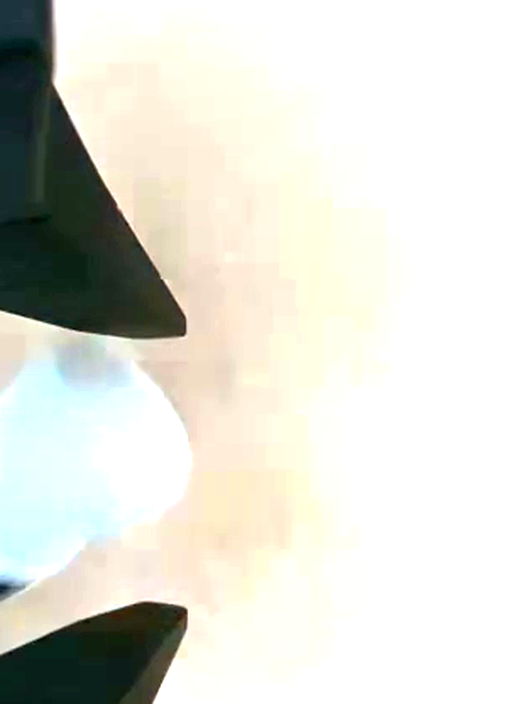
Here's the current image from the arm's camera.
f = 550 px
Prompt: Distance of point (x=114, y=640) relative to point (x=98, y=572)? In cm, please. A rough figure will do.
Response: They're about 5 centimeters apart.

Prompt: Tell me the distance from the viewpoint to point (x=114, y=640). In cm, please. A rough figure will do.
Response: It's about 9 centimeters away.

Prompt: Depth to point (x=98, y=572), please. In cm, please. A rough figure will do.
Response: I'd estimate 13 centimeters.

